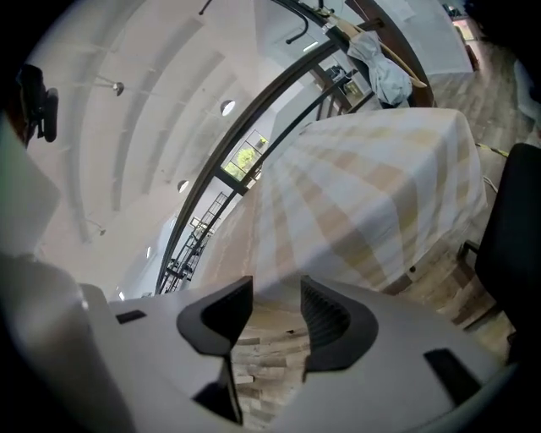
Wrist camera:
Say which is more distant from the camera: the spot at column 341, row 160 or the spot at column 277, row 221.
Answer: The spot at column 277, row 221.
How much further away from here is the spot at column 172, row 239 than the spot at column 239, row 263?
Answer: 65.6 cm.
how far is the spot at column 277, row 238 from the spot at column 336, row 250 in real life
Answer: 10.2 cm.
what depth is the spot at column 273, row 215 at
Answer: 27.0 cm.
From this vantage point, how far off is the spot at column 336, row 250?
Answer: 12.4 cm.
